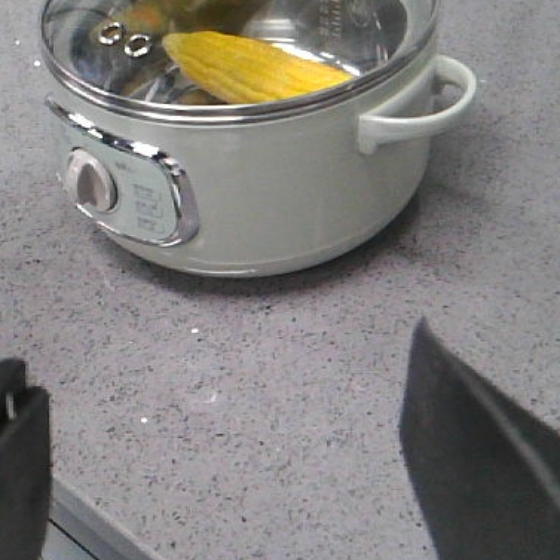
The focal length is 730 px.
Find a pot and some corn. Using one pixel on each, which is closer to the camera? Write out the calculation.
Pot: at (208, 186), depth ≈ 37.9 cm
Corn: at (242, 70), depth ≈ 47.4 cm
Compare the depths: 37.9 < 47.4
Closer to the camera: pot
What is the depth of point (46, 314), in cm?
45.7
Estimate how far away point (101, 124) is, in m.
0.387
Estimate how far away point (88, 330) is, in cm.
44.3
